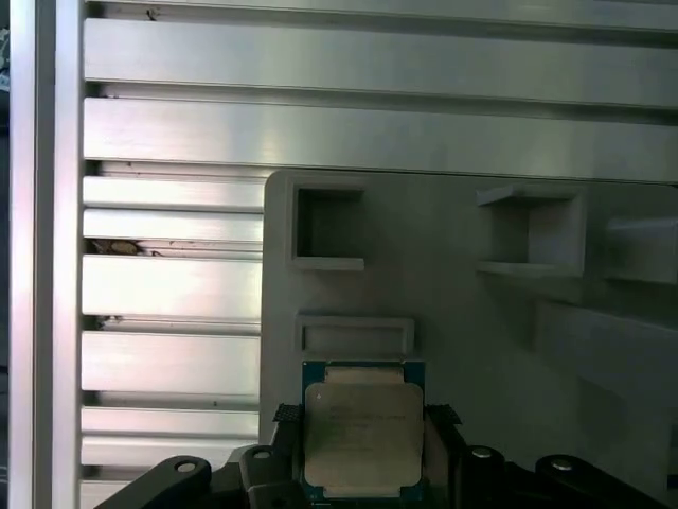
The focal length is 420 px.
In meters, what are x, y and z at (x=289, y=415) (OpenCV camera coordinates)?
(-0.017, 0.052, 0.141)

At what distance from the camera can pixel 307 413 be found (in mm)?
144

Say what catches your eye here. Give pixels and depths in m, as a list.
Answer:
- grey plastic tray [466,317]: 0.214 m
- cpu [361,441]: 0.144 m

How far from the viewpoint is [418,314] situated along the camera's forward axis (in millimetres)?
213

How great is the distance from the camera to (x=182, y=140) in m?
0.212

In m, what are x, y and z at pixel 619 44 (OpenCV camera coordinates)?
(0.148, -0.114, 0.219)

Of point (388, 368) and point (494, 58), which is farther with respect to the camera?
point (494, 58)

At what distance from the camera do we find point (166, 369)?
8.55 inches

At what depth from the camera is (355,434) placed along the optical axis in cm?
14.4

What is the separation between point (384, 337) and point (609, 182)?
0.472 ft

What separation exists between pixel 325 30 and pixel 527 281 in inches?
6.49

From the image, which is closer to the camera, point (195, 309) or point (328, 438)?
point (328, 438)

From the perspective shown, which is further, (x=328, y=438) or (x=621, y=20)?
(x=621, y=20)

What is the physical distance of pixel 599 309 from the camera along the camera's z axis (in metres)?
0.217

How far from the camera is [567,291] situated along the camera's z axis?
0.708 ft

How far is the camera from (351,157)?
0.215 m

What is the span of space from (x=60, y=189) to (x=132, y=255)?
48 mm

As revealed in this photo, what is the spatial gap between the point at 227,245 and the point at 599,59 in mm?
217
